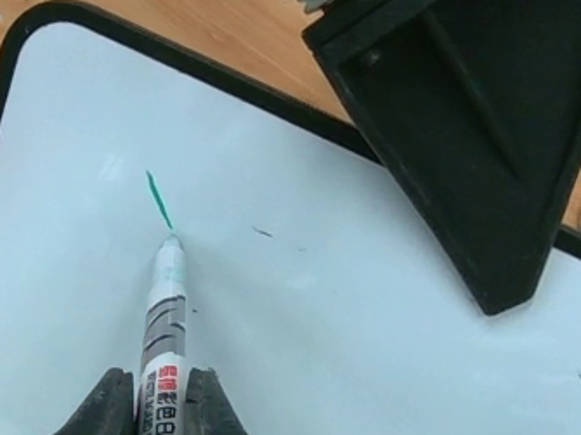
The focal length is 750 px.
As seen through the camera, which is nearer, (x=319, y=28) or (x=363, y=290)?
(x=319, y=28)

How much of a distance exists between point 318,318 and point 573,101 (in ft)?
0.264

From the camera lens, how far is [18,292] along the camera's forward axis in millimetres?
217

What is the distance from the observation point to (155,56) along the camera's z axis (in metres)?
0.194

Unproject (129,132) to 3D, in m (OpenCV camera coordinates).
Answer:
(-0.044, -0.023, 0.199)

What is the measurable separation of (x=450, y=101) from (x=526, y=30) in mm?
20

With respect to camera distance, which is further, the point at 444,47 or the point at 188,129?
the point at 188,129

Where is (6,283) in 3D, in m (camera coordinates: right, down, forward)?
(-0.087, 0.020, 0.217)

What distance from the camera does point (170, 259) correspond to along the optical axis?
193mm

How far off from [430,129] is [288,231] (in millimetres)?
48

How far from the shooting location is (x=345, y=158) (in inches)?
7.56

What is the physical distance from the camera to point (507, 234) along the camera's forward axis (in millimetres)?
181

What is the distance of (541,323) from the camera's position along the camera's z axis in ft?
0.635

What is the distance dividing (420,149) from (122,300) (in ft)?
0.313

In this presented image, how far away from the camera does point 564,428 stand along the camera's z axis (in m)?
0.199

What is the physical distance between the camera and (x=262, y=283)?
203 mm

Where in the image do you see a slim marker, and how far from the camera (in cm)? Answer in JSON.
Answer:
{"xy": [163, 340], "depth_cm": 15.6}

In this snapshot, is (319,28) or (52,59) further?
(52,59)
